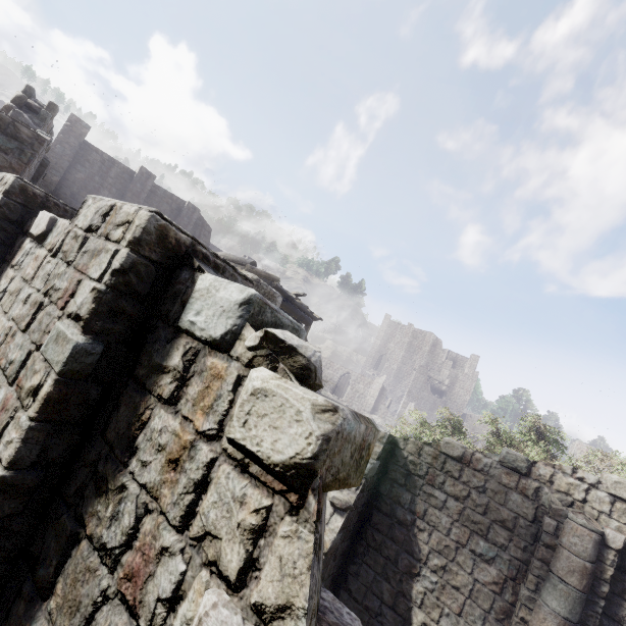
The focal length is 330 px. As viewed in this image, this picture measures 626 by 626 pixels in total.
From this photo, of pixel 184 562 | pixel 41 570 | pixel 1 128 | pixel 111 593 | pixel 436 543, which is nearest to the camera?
pixel 184 562

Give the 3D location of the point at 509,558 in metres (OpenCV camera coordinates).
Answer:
(4.84, 6.05, 8.07)

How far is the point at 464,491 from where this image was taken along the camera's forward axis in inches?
352

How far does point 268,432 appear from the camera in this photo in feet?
5.63

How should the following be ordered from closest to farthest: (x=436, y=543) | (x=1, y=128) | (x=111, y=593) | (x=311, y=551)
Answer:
(x=311, y=551) < (x=111, y=593) < (x=1, y=128) < (x=436, y=543)

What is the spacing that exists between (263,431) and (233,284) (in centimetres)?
102

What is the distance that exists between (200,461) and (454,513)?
9.49 meters

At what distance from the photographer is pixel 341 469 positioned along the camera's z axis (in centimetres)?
178

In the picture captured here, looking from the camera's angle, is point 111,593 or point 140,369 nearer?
point 111,593

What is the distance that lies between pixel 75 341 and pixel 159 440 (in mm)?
906

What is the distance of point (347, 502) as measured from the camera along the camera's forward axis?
866cm

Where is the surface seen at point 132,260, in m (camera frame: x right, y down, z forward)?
(-1.34, -0.39, 2.41)

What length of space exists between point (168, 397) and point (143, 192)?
2874 cm

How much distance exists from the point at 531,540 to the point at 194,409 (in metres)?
9.84

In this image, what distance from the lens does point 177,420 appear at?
2.10 m

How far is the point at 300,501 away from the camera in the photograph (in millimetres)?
1552

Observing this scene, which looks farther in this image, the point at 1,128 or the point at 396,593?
the point at 396,593

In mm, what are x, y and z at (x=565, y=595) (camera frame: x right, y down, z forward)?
(5381, 6041, 6986)

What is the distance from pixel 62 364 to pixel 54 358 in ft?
0.44

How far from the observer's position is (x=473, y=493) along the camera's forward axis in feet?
29.0

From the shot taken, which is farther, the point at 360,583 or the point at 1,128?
the point at 360,583

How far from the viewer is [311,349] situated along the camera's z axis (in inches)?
81.6

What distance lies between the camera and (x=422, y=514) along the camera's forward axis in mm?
9208
